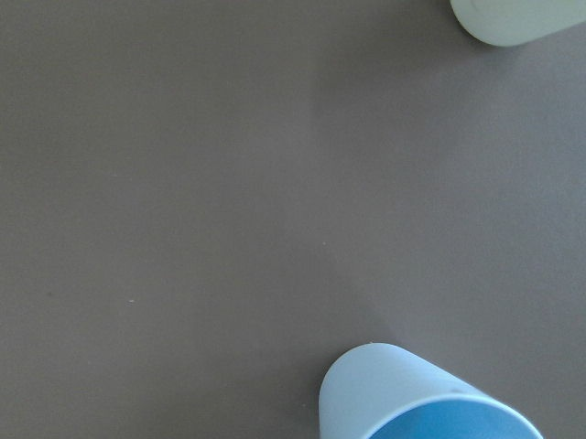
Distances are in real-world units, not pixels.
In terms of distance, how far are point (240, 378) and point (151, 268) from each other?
0.217 ft

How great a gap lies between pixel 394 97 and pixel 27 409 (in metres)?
0.221

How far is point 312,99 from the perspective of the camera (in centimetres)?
19.7

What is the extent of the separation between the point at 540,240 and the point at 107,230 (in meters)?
0.208

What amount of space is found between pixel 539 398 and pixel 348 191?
0.146 meters

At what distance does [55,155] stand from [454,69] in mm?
187

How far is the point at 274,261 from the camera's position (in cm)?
19.9

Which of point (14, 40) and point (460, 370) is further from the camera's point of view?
point (460, 370)

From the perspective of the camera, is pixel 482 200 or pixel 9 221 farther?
pixel 482 200

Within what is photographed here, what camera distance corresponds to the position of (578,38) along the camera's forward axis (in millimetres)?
208

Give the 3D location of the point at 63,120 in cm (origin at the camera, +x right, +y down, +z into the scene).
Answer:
(-10.1, -4.5, 18.7)

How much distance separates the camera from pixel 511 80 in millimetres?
206

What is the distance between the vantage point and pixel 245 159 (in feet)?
0.641

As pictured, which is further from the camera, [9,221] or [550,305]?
[550,305]

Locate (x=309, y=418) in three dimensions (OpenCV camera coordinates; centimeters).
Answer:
(0.7, 9.5, 20.5)

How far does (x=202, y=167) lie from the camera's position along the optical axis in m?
0.194

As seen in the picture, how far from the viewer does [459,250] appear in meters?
0.208

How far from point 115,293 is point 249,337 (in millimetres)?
64

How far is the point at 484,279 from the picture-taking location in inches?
8.27

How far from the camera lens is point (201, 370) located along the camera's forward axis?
0.653 ft

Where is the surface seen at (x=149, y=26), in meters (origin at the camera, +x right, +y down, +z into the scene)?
(-0.064, -0.087, 0.188)
